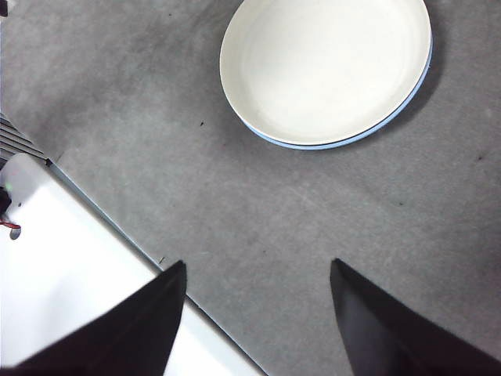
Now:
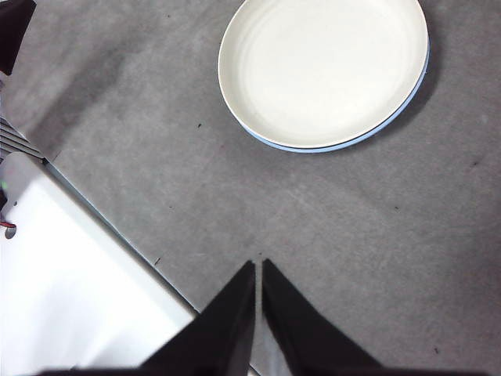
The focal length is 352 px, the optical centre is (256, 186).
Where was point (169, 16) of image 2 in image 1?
[170, 15]
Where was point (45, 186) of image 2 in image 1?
[50, 187]
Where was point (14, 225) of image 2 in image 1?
[19, 226]
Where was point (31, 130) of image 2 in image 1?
[34, 131]
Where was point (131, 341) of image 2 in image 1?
hidden
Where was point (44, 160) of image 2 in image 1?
[47, 161]
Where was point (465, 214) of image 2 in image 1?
[470, 209]
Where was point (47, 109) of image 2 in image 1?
[50, 110]
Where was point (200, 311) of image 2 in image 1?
[204, 309]
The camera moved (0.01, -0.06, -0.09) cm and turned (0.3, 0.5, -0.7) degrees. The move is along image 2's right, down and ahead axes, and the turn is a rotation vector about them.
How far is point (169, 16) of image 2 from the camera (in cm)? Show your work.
Match in image 1: (170, 15)
Lens distortion: small
With the camera's turn undone = (170, 15) rotated by (-0.3, -0.5, 0.7) degrees = (169, 16)
Parallax in x = 169 − 169 = 0 px, too small to triangulate
Depth by eye ≈ 47.6 cm
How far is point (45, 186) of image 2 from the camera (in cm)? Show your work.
Match in image 1: (50, 187)
Lens distortion: small
With the camera's turn undone = (50, 187) rotated by (-0.3, -0.5, 0.7) degrees = (46, 186)
Parallax in x = 46 − 45 = 1 px, too small to triangulate
Depth by eye ≈ 45.1 cm
